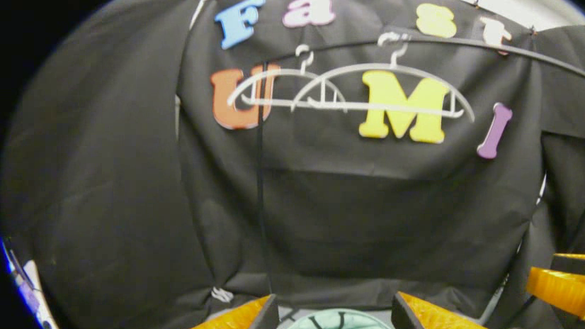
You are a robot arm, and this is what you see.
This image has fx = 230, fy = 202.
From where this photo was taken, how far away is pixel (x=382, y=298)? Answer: 89.7 cm
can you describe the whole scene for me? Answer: a black cloth backdrop fills most of the view, with colourful letters stuck along its upper part and two white hangers hanging from a thin line in front of it. at the bottom there are orange-yellow gripper fingers and the top of a pale green round object with dark markings. another orange and black piece pokes in at the right edge.
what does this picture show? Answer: a wrist camera view of two white clothes hangers on a line in front of a black cloth with colourful letters on it.
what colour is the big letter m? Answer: yellow
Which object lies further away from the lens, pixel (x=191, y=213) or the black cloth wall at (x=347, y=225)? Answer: pixel (x=191, y=213)
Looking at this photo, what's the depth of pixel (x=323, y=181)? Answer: 83.8 cm
